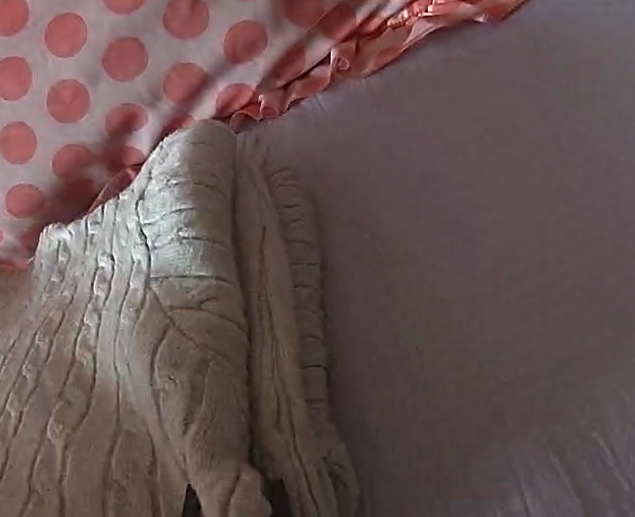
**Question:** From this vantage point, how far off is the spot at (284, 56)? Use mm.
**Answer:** 319

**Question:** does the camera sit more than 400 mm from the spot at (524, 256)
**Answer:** nope

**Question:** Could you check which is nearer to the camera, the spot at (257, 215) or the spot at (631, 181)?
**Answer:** spot at (631, 181)

